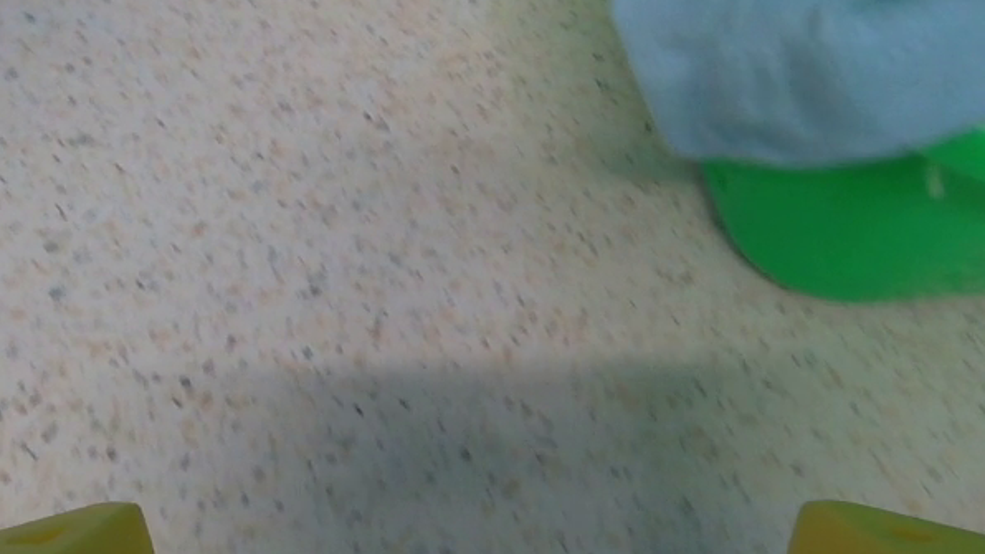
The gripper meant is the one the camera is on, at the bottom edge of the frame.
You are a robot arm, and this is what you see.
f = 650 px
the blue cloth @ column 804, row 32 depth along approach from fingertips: 4.1 cm.
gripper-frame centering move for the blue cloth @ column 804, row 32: 5.3 cm to the right; 6.5 cm up.
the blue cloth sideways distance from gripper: 5.3 cm to the right.
